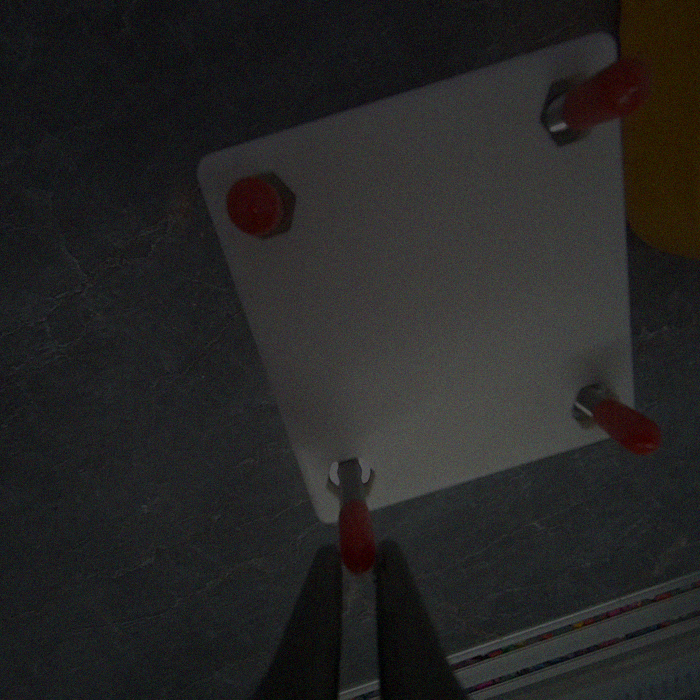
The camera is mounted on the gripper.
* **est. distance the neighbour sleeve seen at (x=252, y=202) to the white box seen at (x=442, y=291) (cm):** 5
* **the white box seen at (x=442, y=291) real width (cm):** 10
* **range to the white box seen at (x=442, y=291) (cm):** 11
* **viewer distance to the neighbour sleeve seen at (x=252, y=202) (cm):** 8
